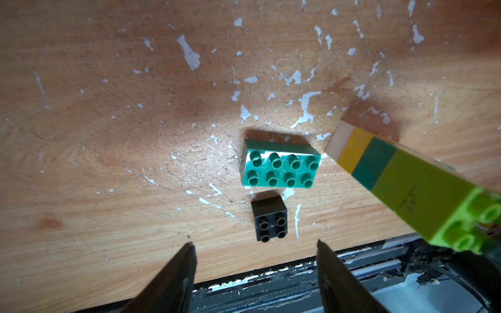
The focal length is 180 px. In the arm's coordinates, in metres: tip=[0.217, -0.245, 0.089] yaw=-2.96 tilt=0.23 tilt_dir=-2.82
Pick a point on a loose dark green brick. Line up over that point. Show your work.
Loose dark green brick: pixel (280, 169)
Spot straight below the gripper: (235, 174)
Error right in the image ≈ 0.036 m
Error up in the image ≈ 0.013 m
Image right, in the arm's axes = (cos(yaw), sin(yaw)) = (cos(-2.96), sin(-2.96)) = (-0.984, -0.181)
Image up, in the arm's axes = (-sin(yaw), cos(yaw)) = (0.181, -0.984)
Move = error right × image right + error up × image up = 0.036 × (-0.984, -0.181) + 0.013 × (0.181, -0.984) = (-0.033, -0.019) m
Target = tip + move = (0.217, -0.245) + (-0.033, -0.019) = (0.184, -0.264) m
Length of the move = √((-0.033)² + (-0.019)²) = 0.038 m
Lined up to begin with (within 0.02 m)? 0.038 ≥ 0.02, so no
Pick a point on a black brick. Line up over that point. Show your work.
Black brick: pixel (269, 222)
Spot straight below the gripper: (235, 174)
Error right in the image ≈ 0.029 m
Error up in the image ≈ -0.042 m
Image right, in the arm's axes = (cos(yaw), sin(yaw)) = (cos(-2.96), sin(-2.96)) = (-0.984, -0.181)
Image up, in the arm's axes = (-sin(yaw), cos(yaw)) = (0.181, -0.984)
Move = error right × image right + error up × image up = 0.029 × (-0.984, -0.181) + (-0.042) × (0.181, -0.984) = (-0.036, 0.036) m
Target = tip + move = (0.217, -0.245) + (-0.036, 0.036) = (0.181, -0.209) m
Length of the move = √((-0.036)² + 0.036²) = 0.051 m
Lined up to begin with (within 0.02 m)? 0.051 ≥ 0.02, so no
